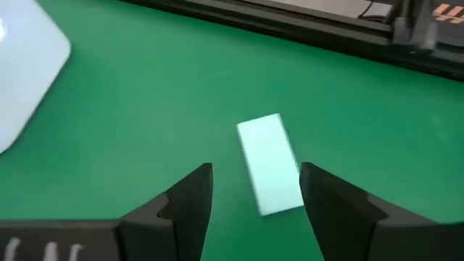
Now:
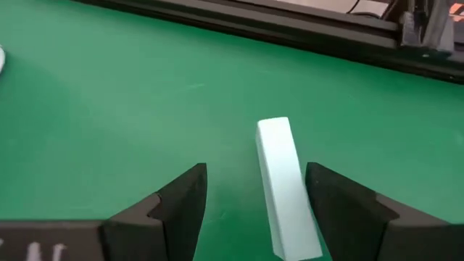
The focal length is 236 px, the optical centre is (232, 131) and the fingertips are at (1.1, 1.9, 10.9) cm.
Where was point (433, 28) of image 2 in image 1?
[419, 30]
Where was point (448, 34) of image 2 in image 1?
[431, 34]
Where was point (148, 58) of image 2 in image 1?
[181, 50]
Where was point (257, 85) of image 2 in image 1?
[269, 78]
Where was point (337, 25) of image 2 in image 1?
[341, 26]
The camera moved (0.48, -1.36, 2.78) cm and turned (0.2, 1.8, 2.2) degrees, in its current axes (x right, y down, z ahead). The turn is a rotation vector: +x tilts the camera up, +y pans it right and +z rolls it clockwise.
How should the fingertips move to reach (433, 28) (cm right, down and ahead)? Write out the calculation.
In image 1: (419, 30)
Lens distortion: small
Corrected for the turn = (419, 30) rotated by (-0.2, -1.8, -2.2) degrees = (403, 27)
Parallax in x = 403 − 433 = -30 px
Pixels from centre = 403 − 232 = 171 px
Depth = (focal length × move right − pixels from centre × move ahead) ÷ parallax = (236 × 0.48 − 171 × 2.78) ÷ (-30) = (113.28 − 475.38) ÷ (-30) = -362.1 ÷ (-30) = 12.1 cm
Right of the camera ≈ 10.4 cm
Down from the camera ≈ -5.4 cm
Offset = (right, down, depth) − fingertips = (10.4, -5.4, 12.1) − (1.1, 1.9, 10.9) = (9.3, -7.3, 1.2) cm
Between the fingers? no
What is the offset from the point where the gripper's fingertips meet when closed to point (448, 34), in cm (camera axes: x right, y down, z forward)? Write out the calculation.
In image 1: (431, 34)
Lens distortion: small
Corrected for the turn = (431, 34) rotated by (-0.2, -1.8, -2.2) degrees = (415, 30)
Parallax in x = 415 − 448 = -33 px
Pixels from centre = 415 − 232 = 183 px
Depth = (focal length × move right − pixels from centre × move ahead) ÷ parallax = (236 × 0.48 − 183 × 2.78) ÷ (-33) = (113.28 − 508.74) ÷ (-33) = -395.46 ÷ (-33) = 12.0 cm
Right of the camera = (x − centre x) × depth ÷ focal length = (448 − 232) × 12.0 ÷ 236 = 11.0 cm
Down from the camera = (y − centre y) × depth ÷ focal length = (34 − 131) × 12.0 ÷ 236 = -4.9 cm
Offset = (right, down, depth) − fingertips = (11.0, -4.9, 12.0) − (1.1, 1.9, 10.9) = (9.9, -6.8, 1.1) cm
Between the fingers? no
